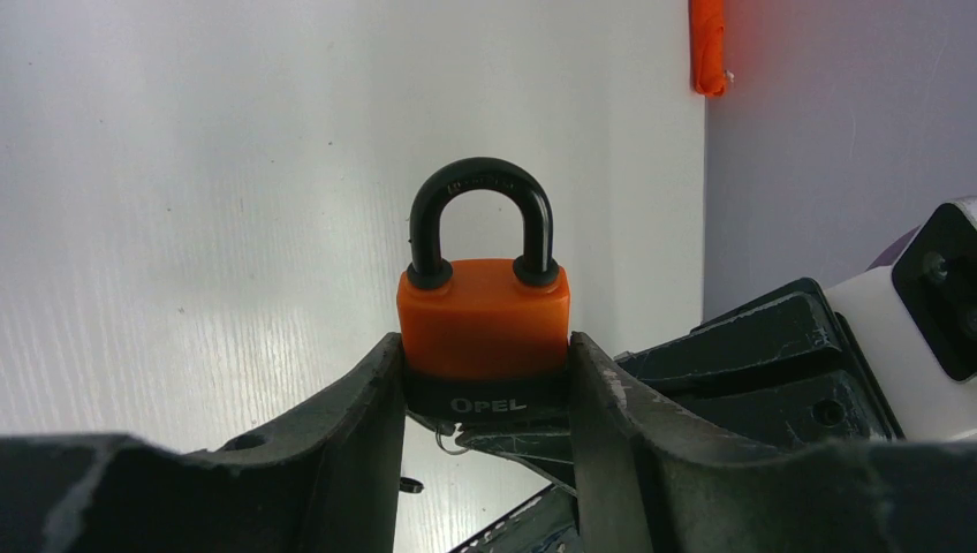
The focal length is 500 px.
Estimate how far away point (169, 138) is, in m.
0.273
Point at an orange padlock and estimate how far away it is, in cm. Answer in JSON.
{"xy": [483, 308], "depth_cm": 11.5}
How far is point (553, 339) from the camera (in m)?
0.120
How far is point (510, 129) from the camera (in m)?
0.450
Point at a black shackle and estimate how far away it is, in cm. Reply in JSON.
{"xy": [476, 173], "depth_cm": 10.0}
